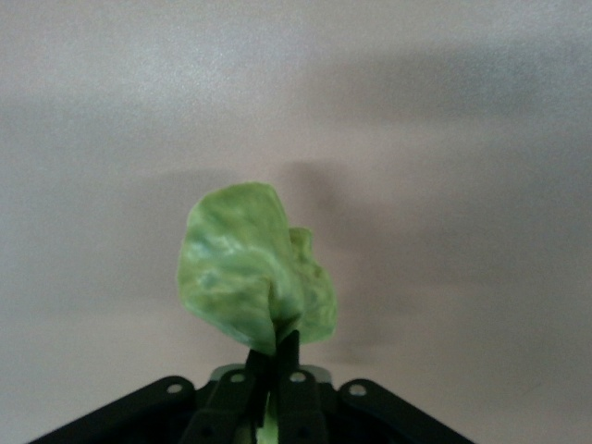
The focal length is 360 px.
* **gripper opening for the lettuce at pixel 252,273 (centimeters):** 5.7
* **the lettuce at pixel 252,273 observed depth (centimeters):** 13.8
